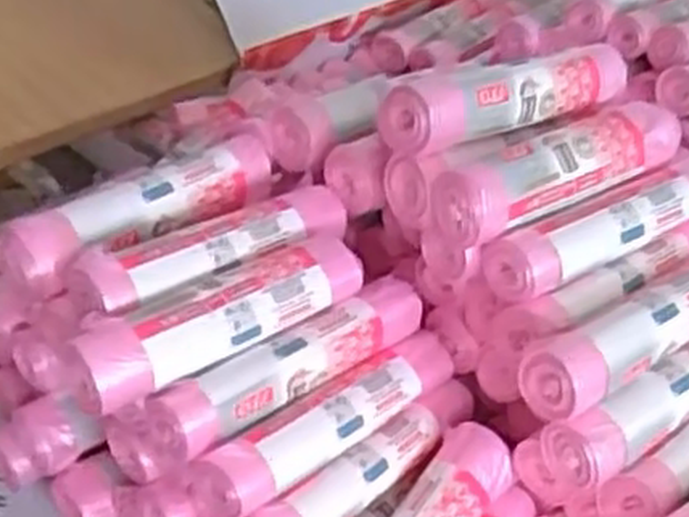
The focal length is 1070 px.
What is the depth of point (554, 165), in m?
0.411
